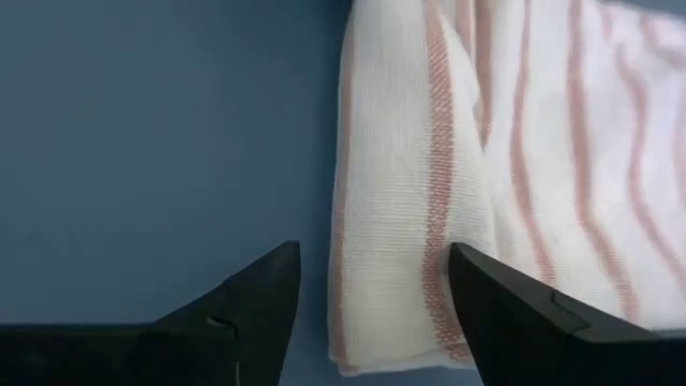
Input: lateral offset of the cloth seen at (512, 122) from the gripper fingers? In metres, please. Leave out the unit. Count right as positive.
Output: 0.066
Input: How far forward is the cloth seen at (512, 122), measured from the fingertips along where the gripper points? In metres, please. Leave out the unit.
Output: 0.063
Input: What vertical jog, in the gripper frame, puts the fingertips in line with the cloth seen at (512, 122)? In metres, please. Leave out the unit. Count down as positive.
Output: -0.031
